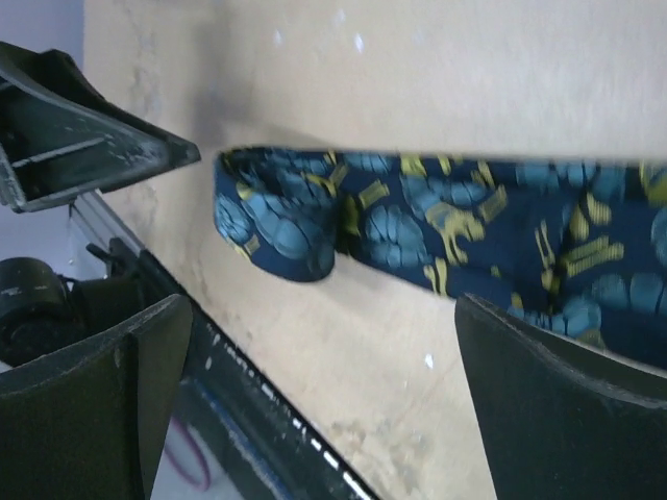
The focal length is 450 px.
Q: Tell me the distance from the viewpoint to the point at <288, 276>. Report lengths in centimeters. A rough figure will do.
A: 22 centimeters
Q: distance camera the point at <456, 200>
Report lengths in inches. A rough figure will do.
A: 7 inches
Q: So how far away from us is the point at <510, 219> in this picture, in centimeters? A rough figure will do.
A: 17 centimeters
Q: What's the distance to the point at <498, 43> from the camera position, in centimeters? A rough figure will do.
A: 18 centimeters
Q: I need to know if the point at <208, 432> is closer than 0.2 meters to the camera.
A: no
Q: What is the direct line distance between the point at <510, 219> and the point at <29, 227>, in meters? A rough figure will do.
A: 0.69 meters
